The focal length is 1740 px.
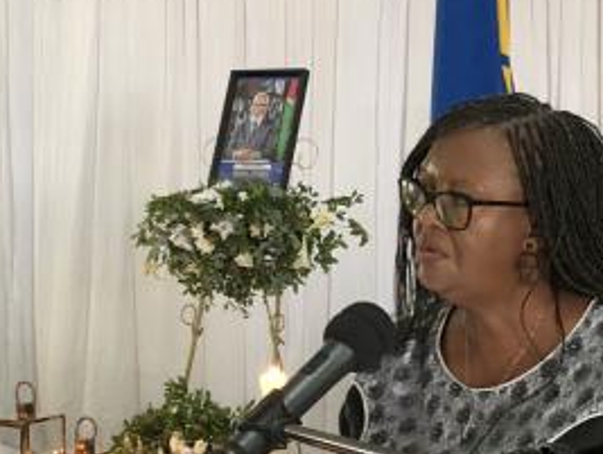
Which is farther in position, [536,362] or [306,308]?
[306,308]

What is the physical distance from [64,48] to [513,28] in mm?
2585

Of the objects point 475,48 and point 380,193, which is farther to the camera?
point 380,193

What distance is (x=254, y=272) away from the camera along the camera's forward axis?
17.9 ft

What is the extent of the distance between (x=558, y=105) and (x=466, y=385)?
4378mm

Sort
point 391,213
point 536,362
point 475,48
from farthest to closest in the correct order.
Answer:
point 391,213
point 475,48
point 536,362

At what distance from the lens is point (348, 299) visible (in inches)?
290

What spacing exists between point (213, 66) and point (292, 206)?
2.37m

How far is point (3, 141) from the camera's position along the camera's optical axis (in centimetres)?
871

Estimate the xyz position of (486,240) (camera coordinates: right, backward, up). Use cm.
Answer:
(23, -219, -2)

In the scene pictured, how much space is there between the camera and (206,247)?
17.7ft

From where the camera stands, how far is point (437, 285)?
2.20m

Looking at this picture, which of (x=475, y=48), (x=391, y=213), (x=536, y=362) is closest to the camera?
(x=536, y=362)

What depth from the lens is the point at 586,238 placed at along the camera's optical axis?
2254 mm

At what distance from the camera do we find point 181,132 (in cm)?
791

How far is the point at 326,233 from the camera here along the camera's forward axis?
20.1ft

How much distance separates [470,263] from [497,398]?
18 cm

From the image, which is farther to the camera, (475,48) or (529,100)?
(475,48)

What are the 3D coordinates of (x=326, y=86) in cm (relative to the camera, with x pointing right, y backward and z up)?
(11, -735, 59)

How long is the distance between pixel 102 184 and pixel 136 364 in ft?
2.80

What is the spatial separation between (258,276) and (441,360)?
3129mm

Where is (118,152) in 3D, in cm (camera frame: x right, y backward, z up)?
(-84, -813, 34)

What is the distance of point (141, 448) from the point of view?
5.32 metres
